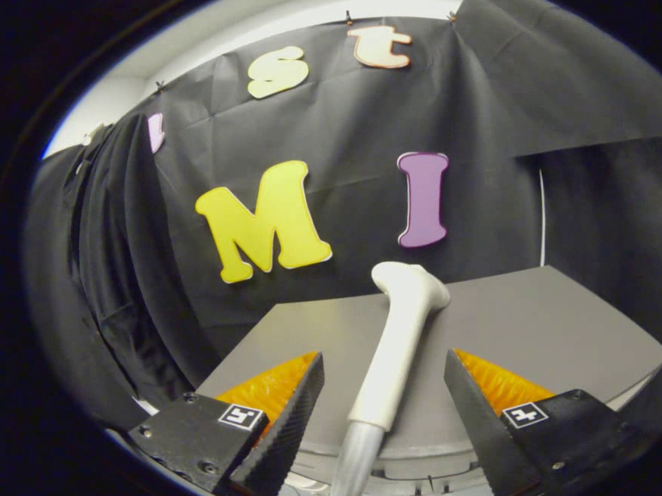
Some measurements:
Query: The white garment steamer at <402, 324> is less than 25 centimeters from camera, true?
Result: Yep.
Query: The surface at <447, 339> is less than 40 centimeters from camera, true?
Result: Yep.
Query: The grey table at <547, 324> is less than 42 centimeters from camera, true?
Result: Yep.
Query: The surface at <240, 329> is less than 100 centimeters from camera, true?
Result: Yep.
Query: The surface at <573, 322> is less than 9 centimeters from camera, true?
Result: Nope.
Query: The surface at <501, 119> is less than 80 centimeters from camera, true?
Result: Yep.
